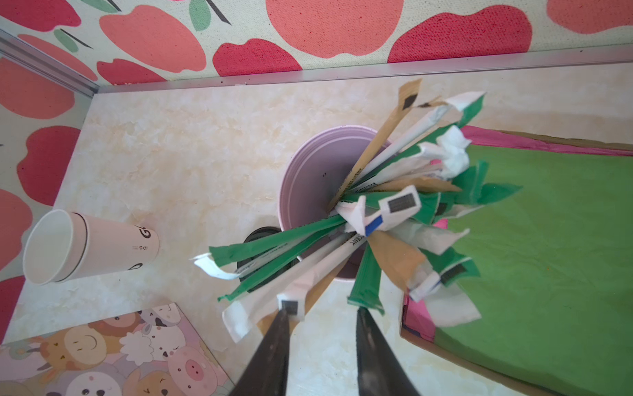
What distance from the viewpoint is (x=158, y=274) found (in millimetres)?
395

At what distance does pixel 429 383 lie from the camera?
25.9cm

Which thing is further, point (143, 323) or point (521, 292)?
point (143, 323)

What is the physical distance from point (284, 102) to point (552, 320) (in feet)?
1.340

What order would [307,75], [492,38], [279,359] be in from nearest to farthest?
[279,359], [492,38], [307,75]

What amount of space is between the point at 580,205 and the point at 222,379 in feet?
1.456

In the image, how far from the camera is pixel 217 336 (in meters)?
0.343

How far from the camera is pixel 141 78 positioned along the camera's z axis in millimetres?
510

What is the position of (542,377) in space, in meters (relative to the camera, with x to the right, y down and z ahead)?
(0.193, 0.144, 0.198)

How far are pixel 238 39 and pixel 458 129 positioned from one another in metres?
0.384

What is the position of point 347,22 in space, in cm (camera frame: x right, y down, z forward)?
(4.1, -21.9, 30.1)

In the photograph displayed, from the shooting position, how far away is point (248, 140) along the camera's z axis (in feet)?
1.304

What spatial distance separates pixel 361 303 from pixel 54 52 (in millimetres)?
763

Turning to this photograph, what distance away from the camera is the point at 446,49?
31.1 cm

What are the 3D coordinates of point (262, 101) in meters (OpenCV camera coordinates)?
(-0.095, -0.160, 0.406)

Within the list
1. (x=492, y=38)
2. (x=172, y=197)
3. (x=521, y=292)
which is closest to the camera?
(x=521, y=292)

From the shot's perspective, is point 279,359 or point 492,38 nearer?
point 279,359

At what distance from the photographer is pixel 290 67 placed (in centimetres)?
39.4

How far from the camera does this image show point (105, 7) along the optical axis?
354 mm

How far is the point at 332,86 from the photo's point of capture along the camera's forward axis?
0.369 metres

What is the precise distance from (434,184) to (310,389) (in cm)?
30.5

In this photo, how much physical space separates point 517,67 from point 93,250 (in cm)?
60.2
